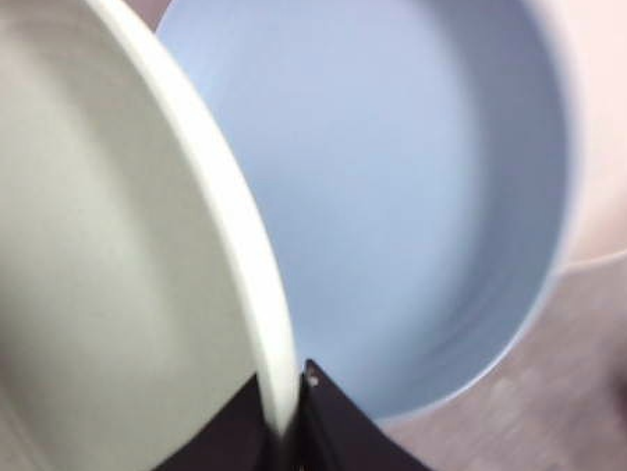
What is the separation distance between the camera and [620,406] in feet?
1.21

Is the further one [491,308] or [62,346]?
[491,308]

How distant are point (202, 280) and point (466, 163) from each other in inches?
4.88

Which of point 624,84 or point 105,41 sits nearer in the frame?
point 105,41

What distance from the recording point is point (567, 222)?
0.653ft

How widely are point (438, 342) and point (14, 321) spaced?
0.14m

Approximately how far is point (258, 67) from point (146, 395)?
165 mm

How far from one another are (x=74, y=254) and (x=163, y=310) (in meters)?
0.03

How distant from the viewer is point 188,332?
149 millimetres

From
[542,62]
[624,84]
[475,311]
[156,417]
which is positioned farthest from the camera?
[624,84]

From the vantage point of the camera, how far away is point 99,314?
0.17 metres

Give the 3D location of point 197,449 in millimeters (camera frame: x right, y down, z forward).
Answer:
(-17, 31, 91)

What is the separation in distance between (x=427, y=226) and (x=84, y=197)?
0.13 meters

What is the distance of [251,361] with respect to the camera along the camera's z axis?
137 mm

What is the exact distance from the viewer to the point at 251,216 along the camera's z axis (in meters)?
0.10

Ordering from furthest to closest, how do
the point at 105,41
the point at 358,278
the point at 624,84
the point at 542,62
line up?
the point at 624,84 > the point at 358,278 > the point at 542,62 > the point at 105,41

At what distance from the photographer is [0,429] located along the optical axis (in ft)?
0.68

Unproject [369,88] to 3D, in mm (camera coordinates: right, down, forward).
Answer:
(22, -58, 253)

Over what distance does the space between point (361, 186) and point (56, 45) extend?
139mm

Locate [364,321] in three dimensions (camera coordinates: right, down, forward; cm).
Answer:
(2.1, 3.5, 25.8)

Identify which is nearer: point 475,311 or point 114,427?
point 114,427

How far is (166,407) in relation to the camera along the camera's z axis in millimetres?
160

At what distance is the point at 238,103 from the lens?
28.6 centimetres
